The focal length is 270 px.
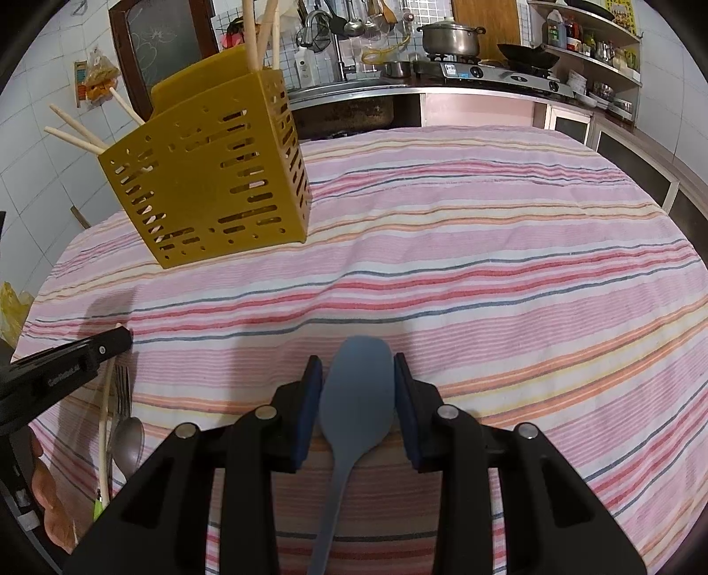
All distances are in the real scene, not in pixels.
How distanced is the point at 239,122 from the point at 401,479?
0.673 ft

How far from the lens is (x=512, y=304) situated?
13.4 centimetres

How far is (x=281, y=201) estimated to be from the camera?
0.588 feet

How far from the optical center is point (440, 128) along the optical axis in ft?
1.032

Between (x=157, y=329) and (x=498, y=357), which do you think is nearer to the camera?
(x=498, y=357)

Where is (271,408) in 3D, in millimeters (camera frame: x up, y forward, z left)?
(-37, 78, 26)

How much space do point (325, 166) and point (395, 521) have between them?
30.5 centimetres

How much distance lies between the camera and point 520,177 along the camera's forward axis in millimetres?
221

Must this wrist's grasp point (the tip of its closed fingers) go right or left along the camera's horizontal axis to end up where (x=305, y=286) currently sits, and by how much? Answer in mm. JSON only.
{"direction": "left", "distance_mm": 31}

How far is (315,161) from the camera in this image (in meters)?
0.288

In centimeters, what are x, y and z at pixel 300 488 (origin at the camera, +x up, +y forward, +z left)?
(-8.4, 9.2, 2.3)

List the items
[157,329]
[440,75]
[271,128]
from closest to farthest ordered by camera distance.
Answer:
[271,128], [157,329], [440,75]

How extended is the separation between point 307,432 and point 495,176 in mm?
261

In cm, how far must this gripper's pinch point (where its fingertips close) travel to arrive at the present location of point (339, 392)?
2.5

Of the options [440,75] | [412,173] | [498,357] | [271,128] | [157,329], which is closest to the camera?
[498,357]

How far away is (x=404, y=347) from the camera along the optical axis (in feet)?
0.425

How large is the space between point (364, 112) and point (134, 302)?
0.953m

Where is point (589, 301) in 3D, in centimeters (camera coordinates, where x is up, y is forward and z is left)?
(-0.7, 12.3, -14.6)

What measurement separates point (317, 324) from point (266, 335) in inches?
1.19

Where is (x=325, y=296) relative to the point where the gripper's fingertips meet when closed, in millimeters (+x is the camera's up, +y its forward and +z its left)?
(33, 26, 18)

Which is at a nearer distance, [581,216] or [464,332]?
[464,332]

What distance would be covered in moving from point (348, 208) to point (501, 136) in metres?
0.262

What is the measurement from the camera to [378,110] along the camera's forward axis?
0.841 meters

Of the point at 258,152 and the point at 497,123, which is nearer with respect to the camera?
the point at 258,152

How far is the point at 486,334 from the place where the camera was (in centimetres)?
12.6

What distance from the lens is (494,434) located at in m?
0.068

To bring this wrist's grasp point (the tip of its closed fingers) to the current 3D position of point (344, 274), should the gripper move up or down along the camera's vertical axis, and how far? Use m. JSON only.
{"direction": "up", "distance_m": 0.046}
